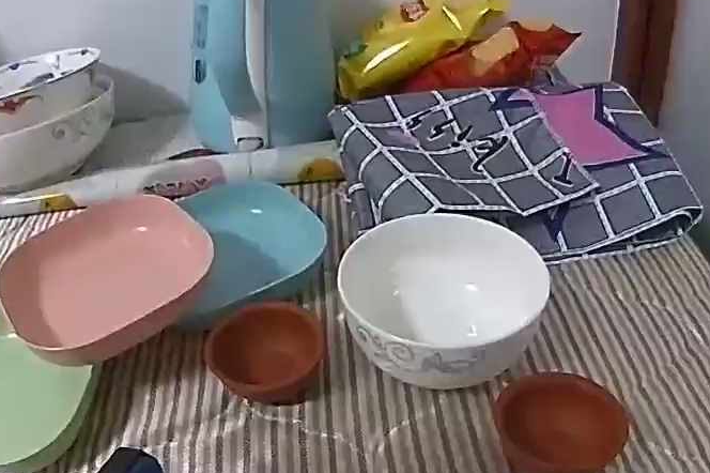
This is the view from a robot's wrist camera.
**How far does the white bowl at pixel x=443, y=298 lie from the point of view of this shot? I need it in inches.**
Looks like 16.5in.

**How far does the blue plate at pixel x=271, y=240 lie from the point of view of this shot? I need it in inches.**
Looks like 19.0in.

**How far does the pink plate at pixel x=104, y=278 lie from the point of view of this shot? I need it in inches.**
Looks like 16.0in.

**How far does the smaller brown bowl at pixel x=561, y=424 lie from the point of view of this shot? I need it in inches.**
Looks like 14.0in.

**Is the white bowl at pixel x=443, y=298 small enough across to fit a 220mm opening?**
yep

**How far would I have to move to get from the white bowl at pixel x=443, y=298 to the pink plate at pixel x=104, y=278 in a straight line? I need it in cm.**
Roughly 23.2cm.

